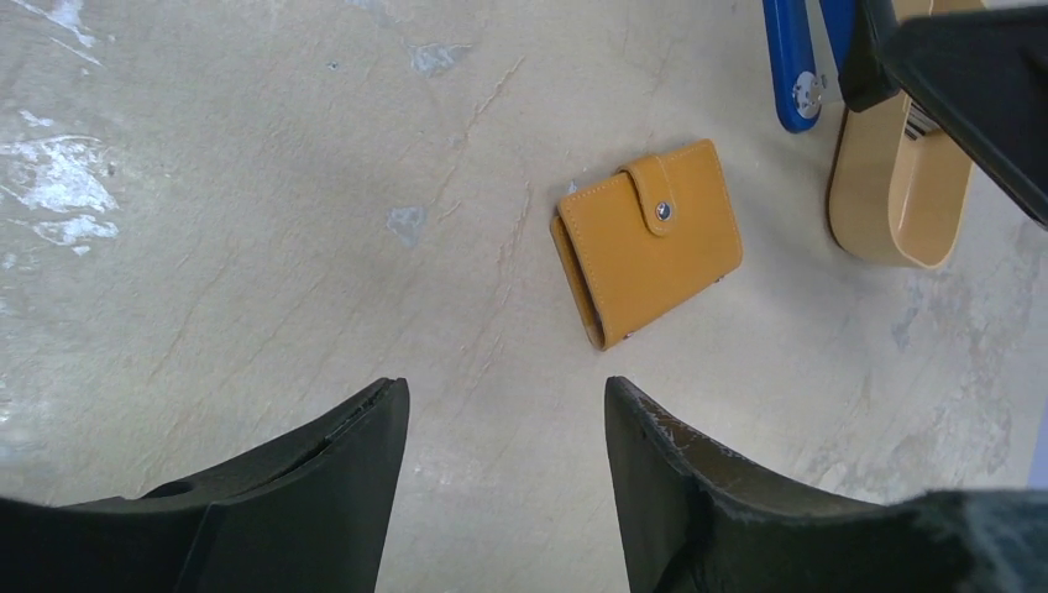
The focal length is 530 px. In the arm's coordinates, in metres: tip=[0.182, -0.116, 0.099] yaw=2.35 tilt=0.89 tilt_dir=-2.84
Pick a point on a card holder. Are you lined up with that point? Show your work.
Card holder: at (645, 231)
Going straight down, the gripper lands at: (406, 346)
Offset right in the image ≈ 0.117 m
Offset up in the image ≈ 0.052 m
Image right, in the arm's axes = (cos(yaw), sin(yaw)) = (cos(2.35), sin(2.35)) = (-0.703, 0.711)
Image up, in the arm's axes = (-sin(yaw), cos(yaw)) = (-0.711, -0.703)
Move = offset right × image right + offset up × image up = 0.117 × (-0.703, 0.711) + 0.052 × (-0.711, -0.703) = (-0.119, 0.047) m
Target = tip + move = (0.182, -0.116) + (-0.119, 0.047) = (0.063, -0.069) m
Distance to move = √((-0.119)² + 0.047²) = 0.128 m
Lined up (within 0.02 m)? 0.128 ≥ 0.02, so no
